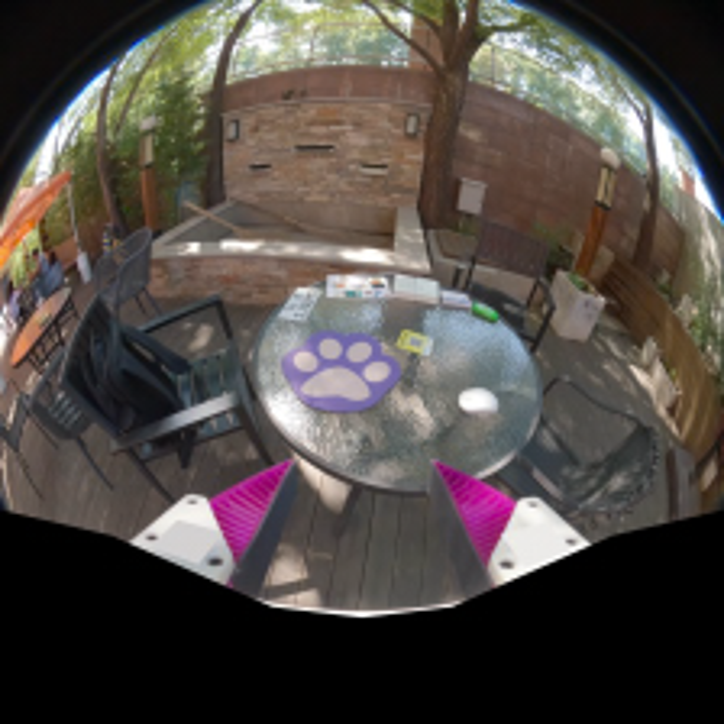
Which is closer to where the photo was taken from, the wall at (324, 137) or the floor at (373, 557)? The floor is the nearer one.
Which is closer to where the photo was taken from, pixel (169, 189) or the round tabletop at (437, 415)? The round tabletop at (437, 415) is the nearer one.
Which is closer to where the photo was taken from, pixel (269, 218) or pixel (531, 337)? Pixel (531, 337) is the nearer one.
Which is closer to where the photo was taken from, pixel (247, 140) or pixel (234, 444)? Pixel (234, 444) is the nearer one.
